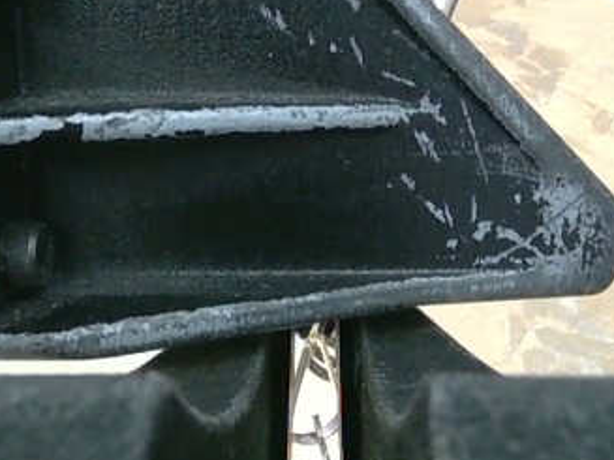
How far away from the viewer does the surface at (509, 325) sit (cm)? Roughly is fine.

Approximately 38 cm.

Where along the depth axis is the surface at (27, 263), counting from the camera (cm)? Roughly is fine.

It's 8 cm away.

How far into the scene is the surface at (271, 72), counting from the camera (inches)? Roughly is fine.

3 in from the camera.

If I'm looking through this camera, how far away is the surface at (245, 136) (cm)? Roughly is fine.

Roughly 8 cm from the viewpoint.

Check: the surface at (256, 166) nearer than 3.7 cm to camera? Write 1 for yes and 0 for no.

0

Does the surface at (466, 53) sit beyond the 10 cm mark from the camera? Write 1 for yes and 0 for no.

0

